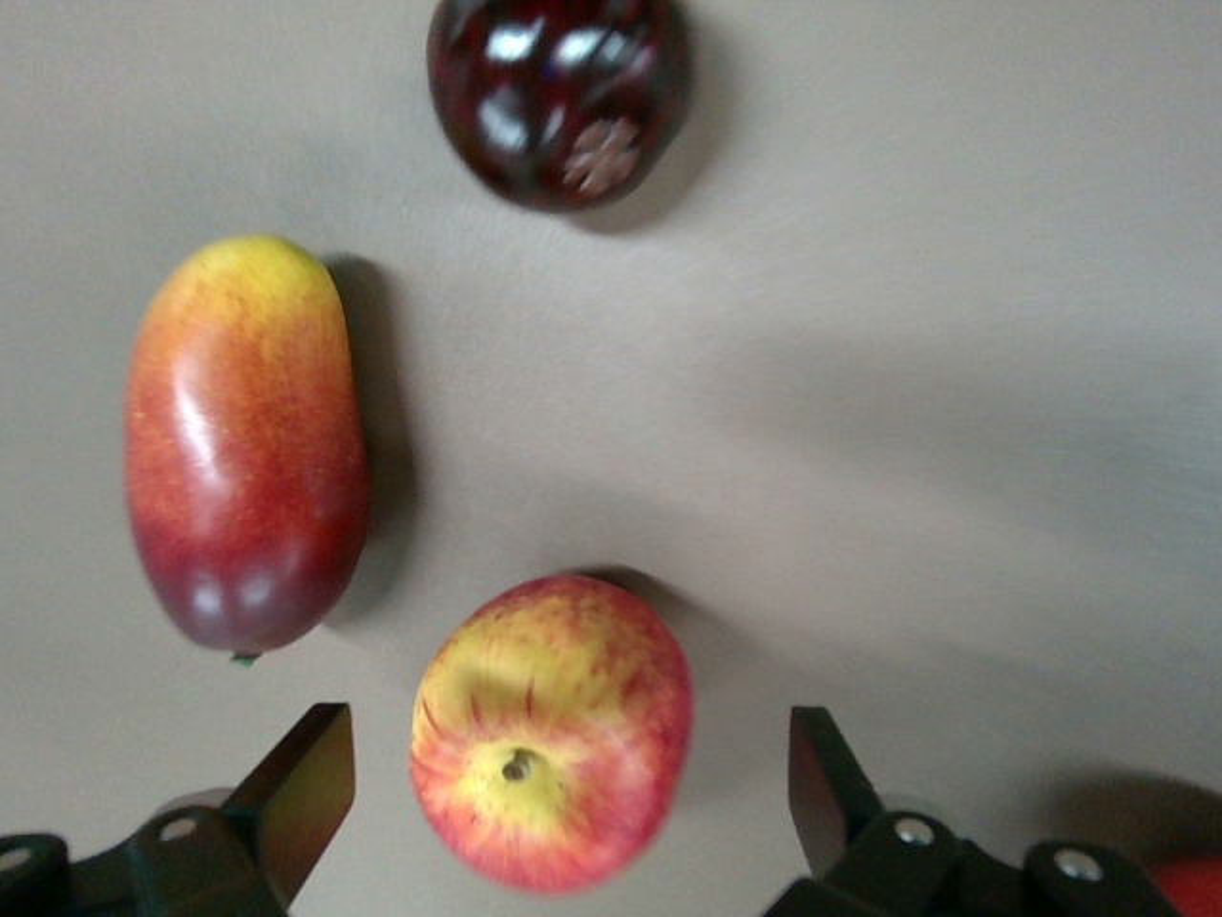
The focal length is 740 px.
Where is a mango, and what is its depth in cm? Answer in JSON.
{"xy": [247, 442], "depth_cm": 18.9}
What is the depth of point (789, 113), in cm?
18.8
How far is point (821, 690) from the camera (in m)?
0.21
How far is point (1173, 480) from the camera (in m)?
0.18
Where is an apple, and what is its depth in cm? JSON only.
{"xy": [548, 730], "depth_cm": 16.7}
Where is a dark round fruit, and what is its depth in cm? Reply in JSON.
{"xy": [556, 98], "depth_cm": 15.5}
